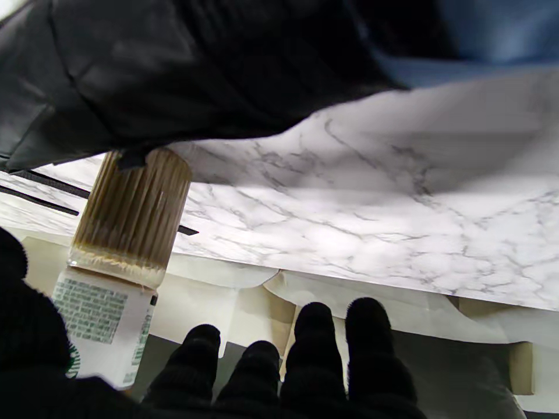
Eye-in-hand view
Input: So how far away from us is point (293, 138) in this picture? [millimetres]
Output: 148 millimetres.
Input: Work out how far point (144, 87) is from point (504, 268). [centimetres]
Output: 29.5 centimetres.
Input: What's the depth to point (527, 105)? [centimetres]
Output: 11.2 centimetres.
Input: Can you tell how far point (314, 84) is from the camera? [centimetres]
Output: 5.7 centimetres.
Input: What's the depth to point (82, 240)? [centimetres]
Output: 14.8 centimetres.
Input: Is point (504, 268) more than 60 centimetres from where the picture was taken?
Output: No.
